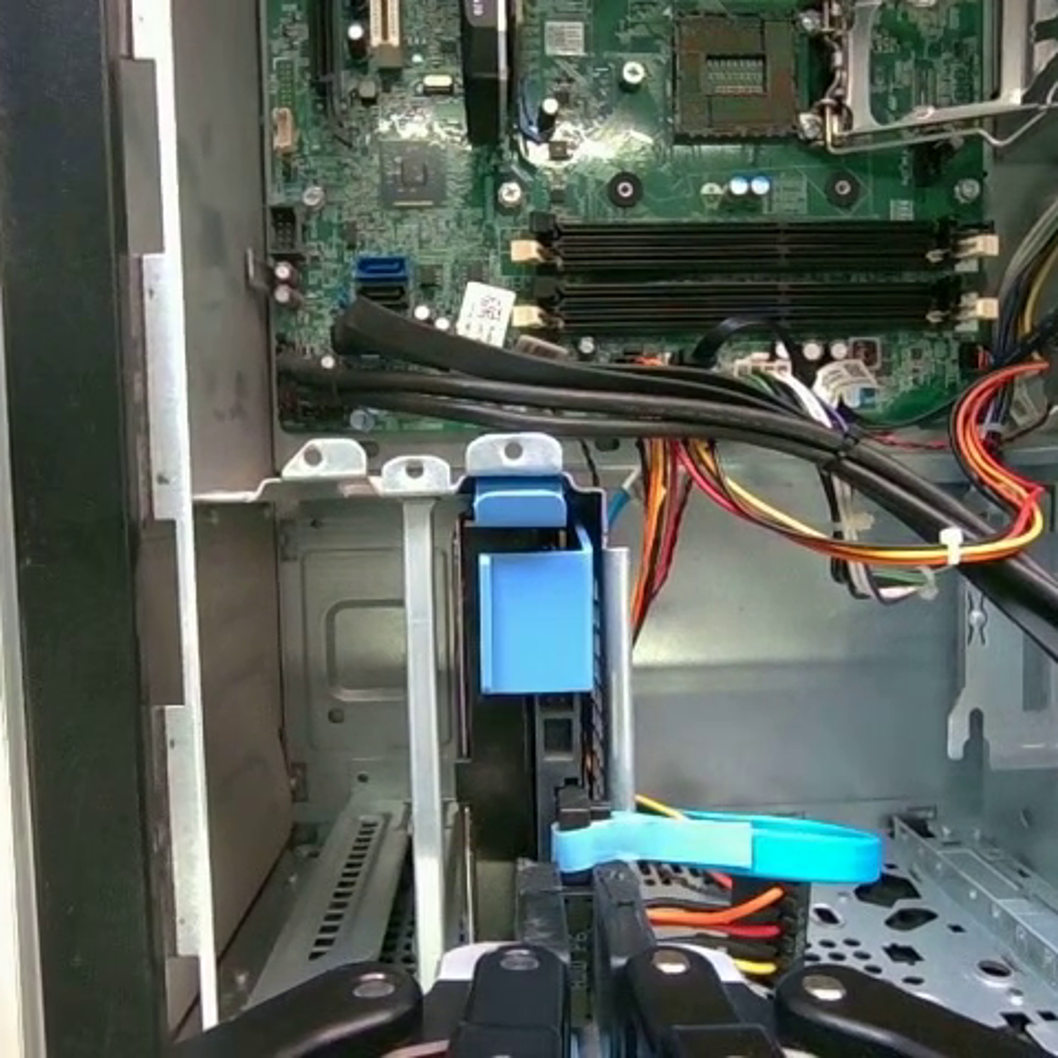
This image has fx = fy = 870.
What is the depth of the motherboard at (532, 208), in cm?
29.6
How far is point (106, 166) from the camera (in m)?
0.138
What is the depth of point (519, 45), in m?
0.288
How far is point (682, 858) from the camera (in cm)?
15.7
